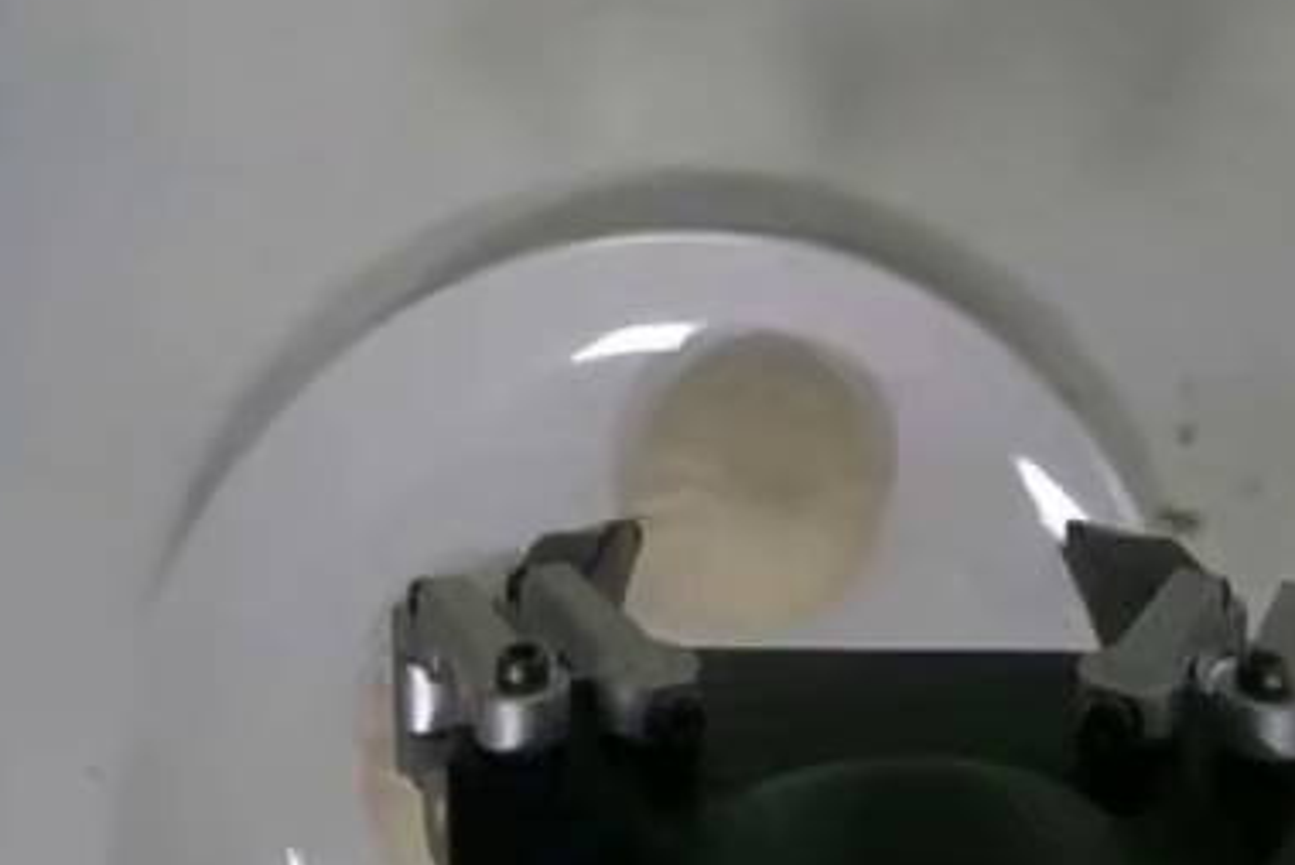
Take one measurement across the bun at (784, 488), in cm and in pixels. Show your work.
True size ≈ 8.1 cm
Opposite edges: (623, 488), (890, 488)
Apparent size = 890 - 623 = 267 px
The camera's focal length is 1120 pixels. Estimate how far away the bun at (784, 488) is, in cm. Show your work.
Depth = focal length · true size / apparent size = 1120 · 8.1 / 267 = 34.0 cm
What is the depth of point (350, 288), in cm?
33.8
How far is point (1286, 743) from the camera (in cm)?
14.4
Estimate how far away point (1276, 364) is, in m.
0.38
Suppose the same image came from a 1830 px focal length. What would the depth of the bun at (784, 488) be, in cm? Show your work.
Depth = focal length · true size / apparent size = 1830 · 8.1 / 267 = 55.5 cm
